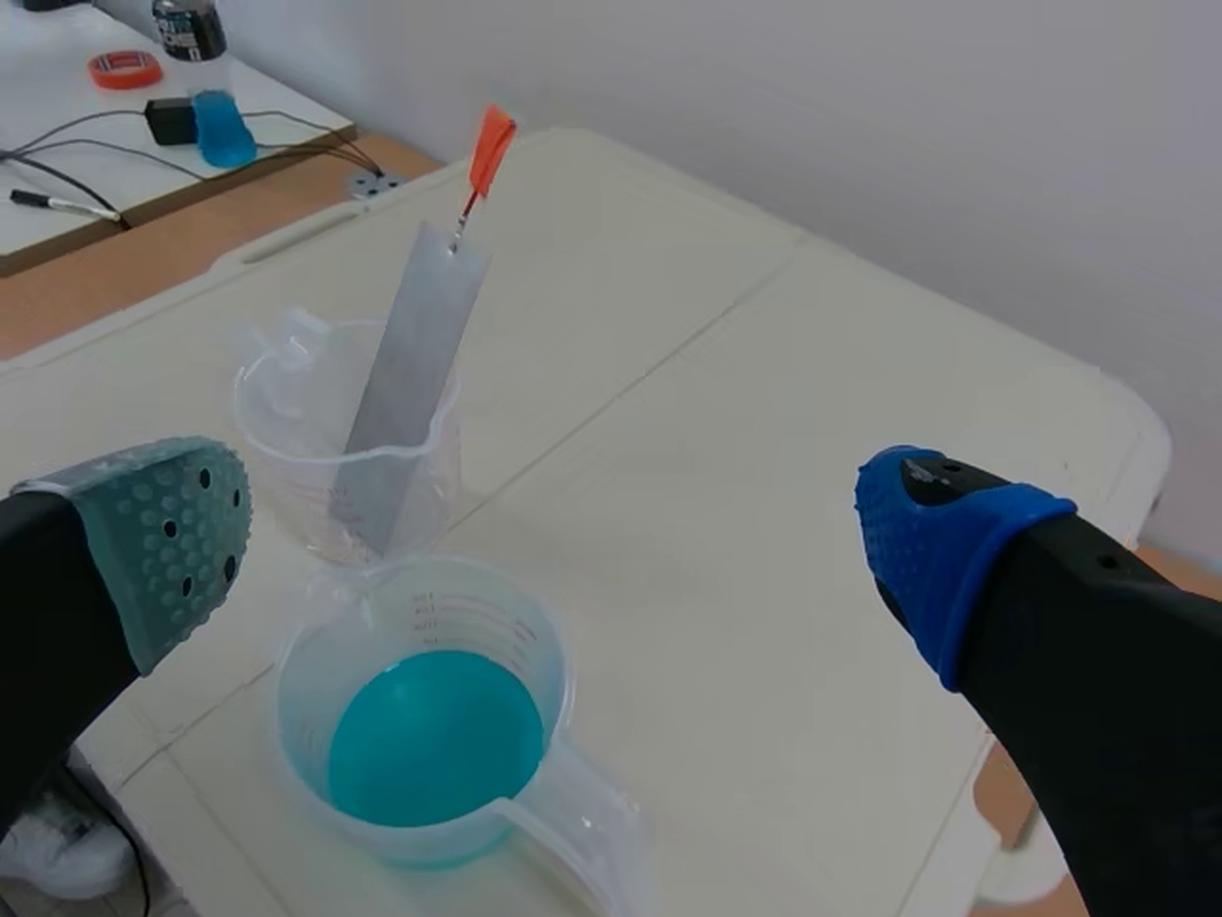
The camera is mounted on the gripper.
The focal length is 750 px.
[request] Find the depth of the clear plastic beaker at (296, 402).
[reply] 34.1 cm
